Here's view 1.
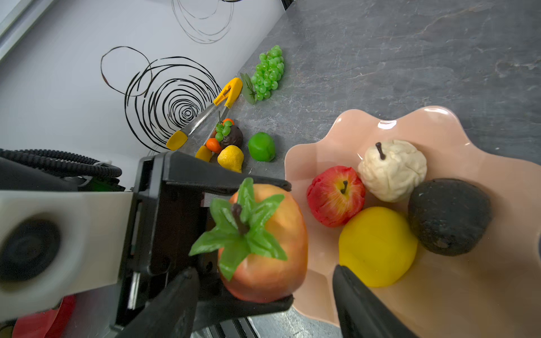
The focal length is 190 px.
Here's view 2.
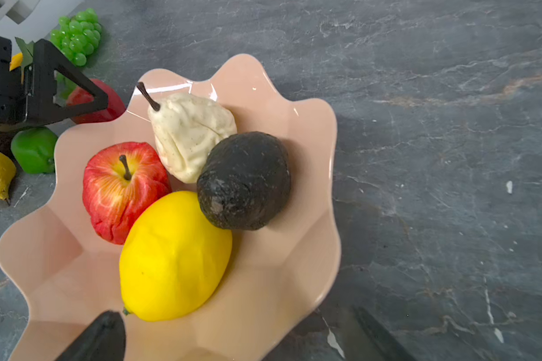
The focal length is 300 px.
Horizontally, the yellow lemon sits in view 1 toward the right.
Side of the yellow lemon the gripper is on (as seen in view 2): right
